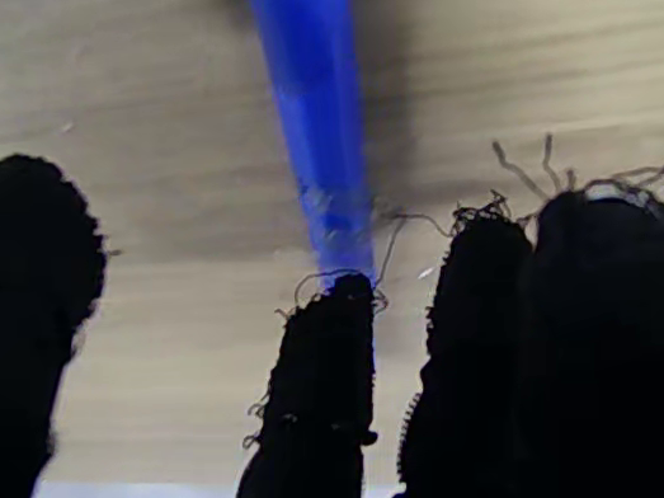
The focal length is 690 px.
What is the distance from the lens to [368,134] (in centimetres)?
13.7

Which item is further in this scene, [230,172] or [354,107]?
[230,172]

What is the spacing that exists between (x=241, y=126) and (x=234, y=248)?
0.057m

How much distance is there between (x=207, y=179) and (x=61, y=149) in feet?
0.102

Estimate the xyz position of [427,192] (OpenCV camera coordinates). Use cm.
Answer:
(2.2, -1.3, 15.3)

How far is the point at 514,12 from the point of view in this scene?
10.3 cm

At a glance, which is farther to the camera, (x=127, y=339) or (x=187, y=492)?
(x=187, y=492)

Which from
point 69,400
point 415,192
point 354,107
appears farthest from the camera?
point 69,400

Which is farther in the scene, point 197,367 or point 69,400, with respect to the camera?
point 69,400

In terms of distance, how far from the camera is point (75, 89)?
0.453 feet

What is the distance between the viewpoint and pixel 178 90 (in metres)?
0.133

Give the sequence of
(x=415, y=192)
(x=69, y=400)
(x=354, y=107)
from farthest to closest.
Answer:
1. (x=69, y=400)
2. (x=415, y=192)
3. (x=354, y=107)

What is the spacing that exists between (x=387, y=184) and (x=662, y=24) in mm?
68

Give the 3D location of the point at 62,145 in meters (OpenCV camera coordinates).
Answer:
(-0.057, -0.023, 0.156)

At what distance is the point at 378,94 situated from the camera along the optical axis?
4.95 inches

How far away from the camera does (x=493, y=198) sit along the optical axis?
151mm

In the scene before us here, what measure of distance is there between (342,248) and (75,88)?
64 mm

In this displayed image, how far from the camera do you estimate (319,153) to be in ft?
0.421

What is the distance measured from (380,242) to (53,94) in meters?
0.080

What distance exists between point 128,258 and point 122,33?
3.71 inches

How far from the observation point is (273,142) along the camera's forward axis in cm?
14.4

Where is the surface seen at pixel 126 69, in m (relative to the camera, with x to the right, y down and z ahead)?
(-0.037, -0.033, 0.130)

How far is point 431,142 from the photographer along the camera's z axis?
13.6 cm
